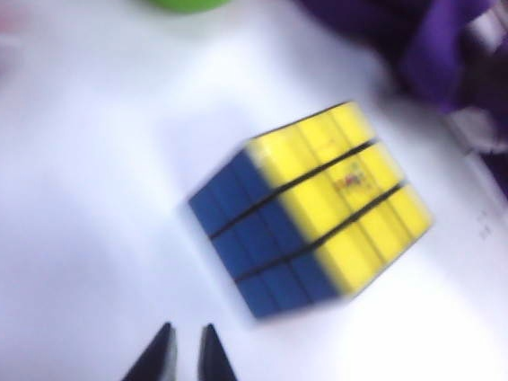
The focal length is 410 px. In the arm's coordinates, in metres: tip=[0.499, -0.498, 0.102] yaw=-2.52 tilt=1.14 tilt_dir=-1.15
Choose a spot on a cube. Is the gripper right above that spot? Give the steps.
Cube: at (310, 211)
Where the gripper would land: (134, 360)
Offset right in the image ≈ 0.035 m
Offset up in the image ≈ 0.037 m
Image right, in the arm's axes = (cos(yaw), sin(yaw)) = (cos(-2.52), sin(-2.52)) = (-0.813, -0.582)
Image up, in the arm's axes = (-sin(yaw), cos(yaw)) = (0.582, -0.813)
Move = offset right · image right + offset up · image up = 0.035 · (-0.813, -0.582) + 0.037 · (0.582, -0.813) = (-0.007, -0.050) m
New position = tip + move = (0.499, -0.498) + (-0.007, -0.050) = (0.492, -0.548) m
Length of the move = √((-0.007)² + (-0.050)²) = 0.050 m
Lined up (within 0.02 m)? 0.050 ≥ 0.02, so no
